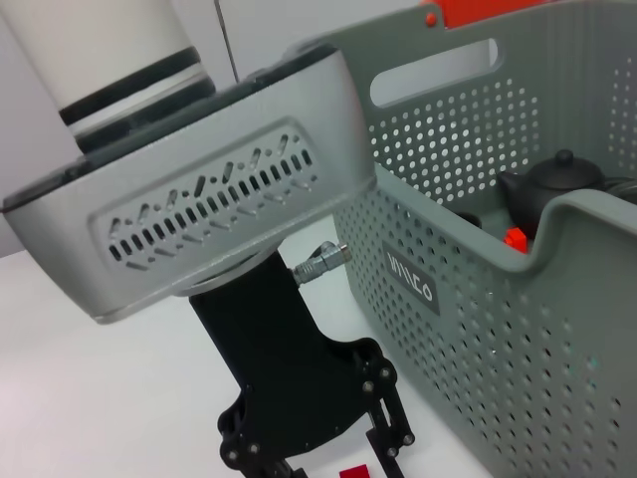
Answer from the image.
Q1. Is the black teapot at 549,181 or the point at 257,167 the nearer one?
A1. The point at 257,167.

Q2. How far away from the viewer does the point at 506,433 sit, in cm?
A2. Approximately 27.6 cm.

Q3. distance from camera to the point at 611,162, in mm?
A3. Approximately 493 mm.

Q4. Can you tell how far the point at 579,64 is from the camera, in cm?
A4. Approximately 47.4 cm.

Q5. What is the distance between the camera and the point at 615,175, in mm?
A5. Approximately 493 mm.

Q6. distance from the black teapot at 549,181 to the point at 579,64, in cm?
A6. Approximately 9.5 cm.

